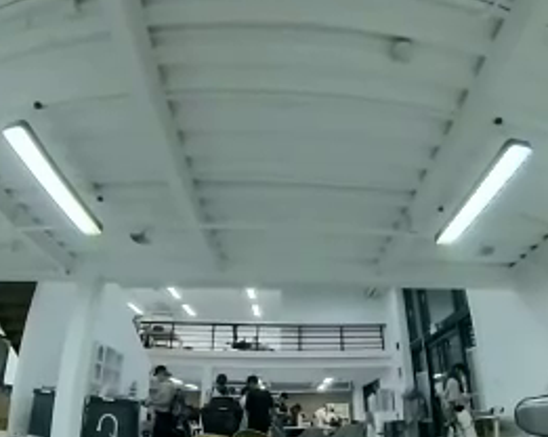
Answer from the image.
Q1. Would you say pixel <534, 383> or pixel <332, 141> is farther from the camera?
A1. pixel <534, 383>

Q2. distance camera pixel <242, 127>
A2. 2.22 m

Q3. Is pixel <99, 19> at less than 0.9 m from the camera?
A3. no

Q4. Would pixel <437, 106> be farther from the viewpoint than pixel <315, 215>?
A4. no

